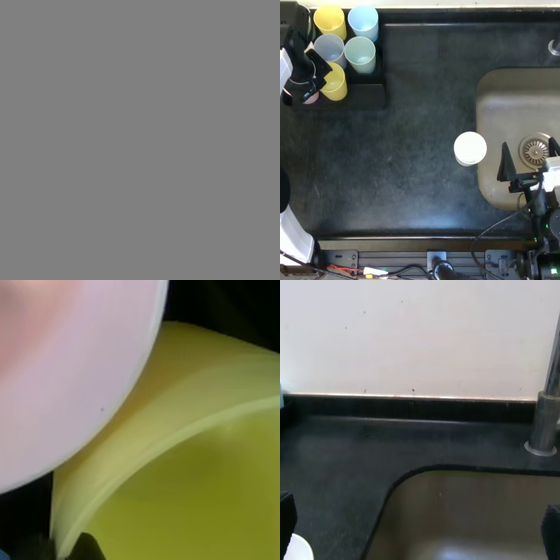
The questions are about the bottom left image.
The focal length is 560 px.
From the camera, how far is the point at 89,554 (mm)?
89mm.

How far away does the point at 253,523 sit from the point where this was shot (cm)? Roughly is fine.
15cm.

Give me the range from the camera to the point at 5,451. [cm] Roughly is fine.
9cm.

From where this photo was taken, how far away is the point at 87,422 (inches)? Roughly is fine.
3in.

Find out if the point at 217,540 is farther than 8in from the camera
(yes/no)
No.

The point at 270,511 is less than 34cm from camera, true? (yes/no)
Yes.

